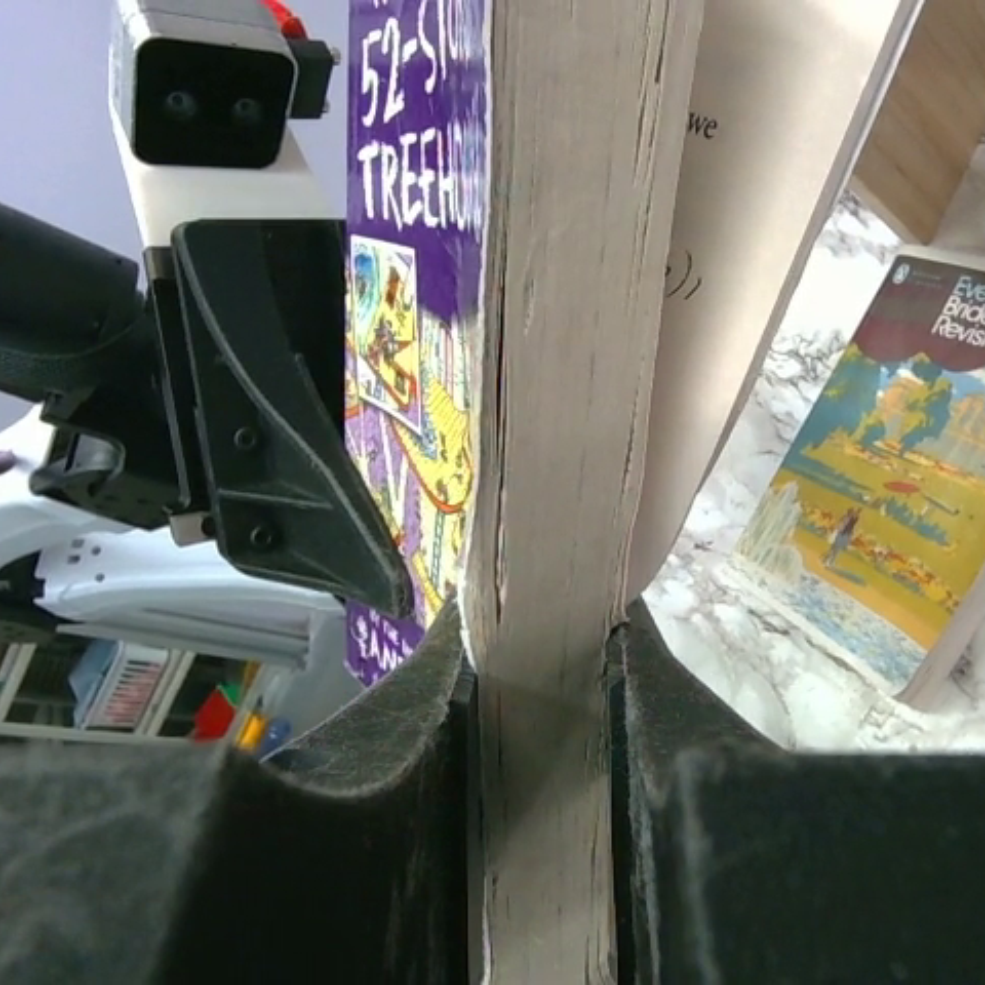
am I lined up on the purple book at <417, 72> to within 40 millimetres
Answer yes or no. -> No.
